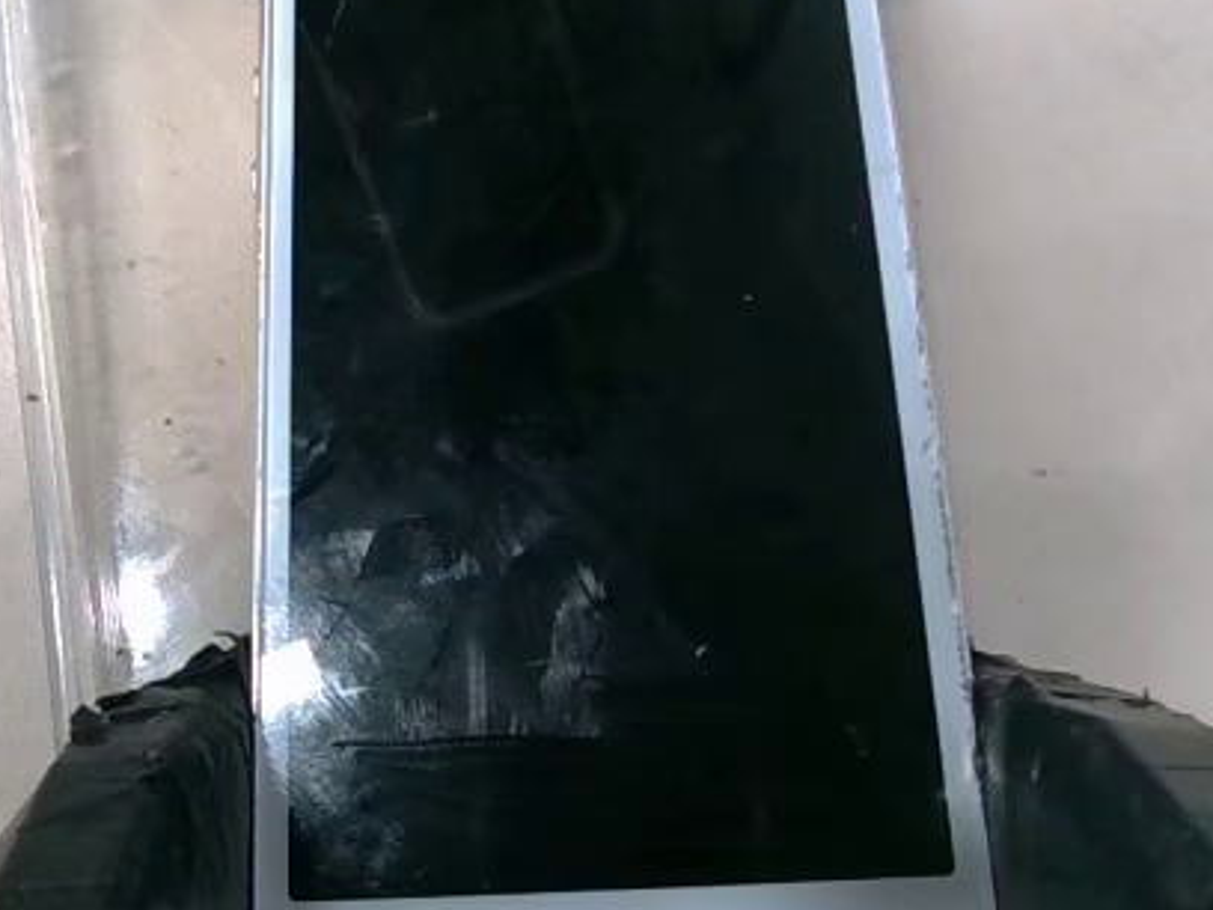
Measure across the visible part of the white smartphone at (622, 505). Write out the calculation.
Physical size ≈ 5.5 cm
Edge pixels: (266, 505), (943, 505)
Size in pixels = 943 − 266 = 677 px
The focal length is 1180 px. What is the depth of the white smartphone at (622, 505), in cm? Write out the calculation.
Depth = focal length × physical size / size in pixels = 1180 × 5.5 / 677 = 9.6 cm
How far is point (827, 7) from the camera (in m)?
0.105
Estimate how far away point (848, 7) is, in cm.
10.5
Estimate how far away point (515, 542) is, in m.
0.094
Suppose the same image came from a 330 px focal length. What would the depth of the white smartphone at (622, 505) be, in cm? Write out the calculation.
Depth = focal length × physical size / size in pixels = 330 × 5.5 / 677 = 2.7 cm
